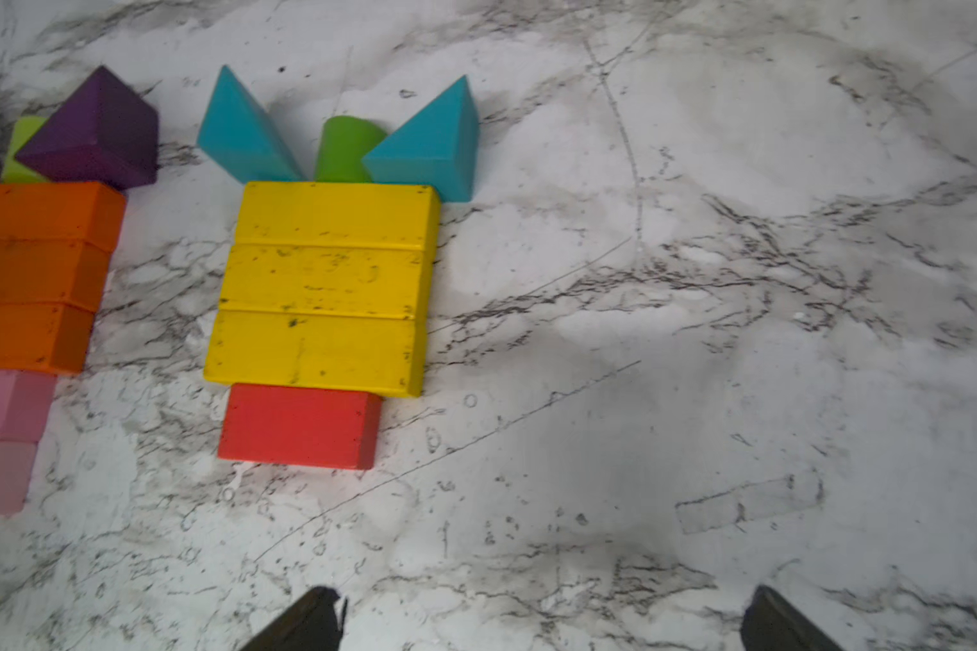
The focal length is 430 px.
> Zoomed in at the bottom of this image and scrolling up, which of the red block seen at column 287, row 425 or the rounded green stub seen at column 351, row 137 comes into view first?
The red block
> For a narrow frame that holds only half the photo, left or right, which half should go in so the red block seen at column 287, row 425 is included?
Left
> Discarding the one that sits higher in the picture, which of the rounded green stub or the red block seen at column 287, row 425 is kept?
The red block
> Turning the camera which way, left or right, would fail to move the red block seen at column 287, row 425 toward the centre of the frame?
Right
